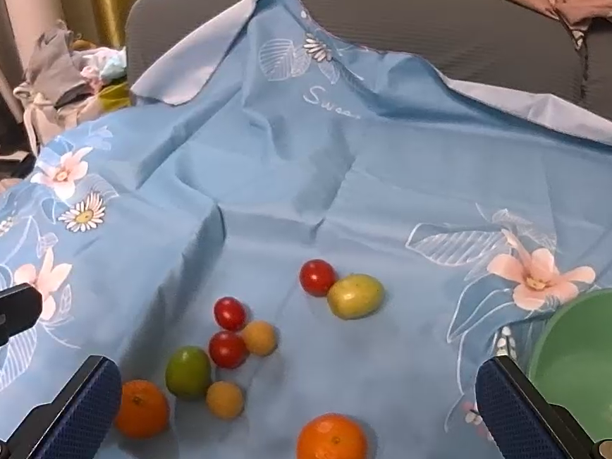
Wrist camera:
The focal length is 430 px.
Since the orange at pixel x=141, y=408 won't move, the yellow-green fruit at pixel x=356, y=295 must go to the left in the image to meet it.
Compared with the small yellow-orange fruit at pixel x=259, y=336, the orange at pixel x=141, y=408 sits to the left in the photo.
Which way the yellow-green fruit at pixel x=356, y=295 moves to reach the green fruit at pixel x=188, y=371, left or right in the image: left.
Vertical direction in the photo, the orange at pixel x=141, y=408 to the yellow-green fruit at pixel x=356, y=295: up.
In this shot, the vertical image direction of the small yellow-orange fruit at pixel x=259, y=336 with respect to the orange at pixel x=141, y=408 is up.
